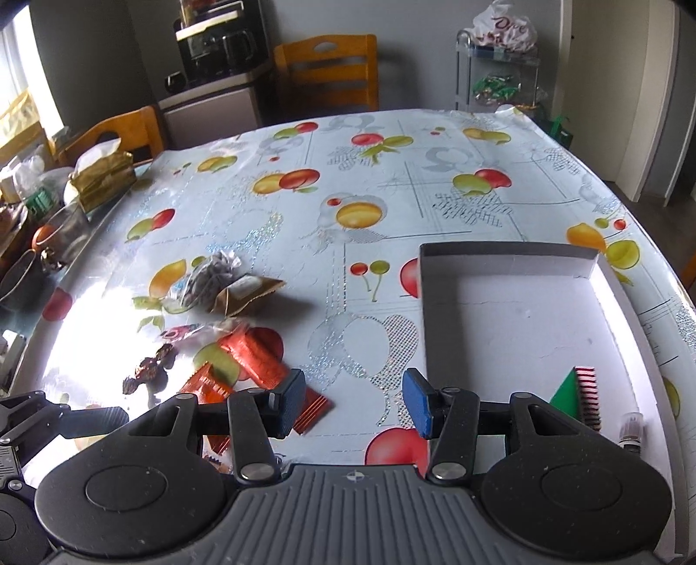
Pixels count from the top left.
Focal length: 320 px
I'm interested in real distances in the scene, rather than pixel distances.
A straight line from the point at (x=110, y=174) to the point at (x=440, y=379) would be 70.7 cm long.
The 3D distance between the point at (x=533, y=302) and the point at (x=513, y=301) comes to 2.0 cm.
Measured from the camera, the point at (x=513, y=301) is 26.8 cm away.
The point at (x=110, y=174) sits 49.6 cm from the camera.
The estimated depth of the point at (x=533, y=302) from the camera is 26.5 cm.
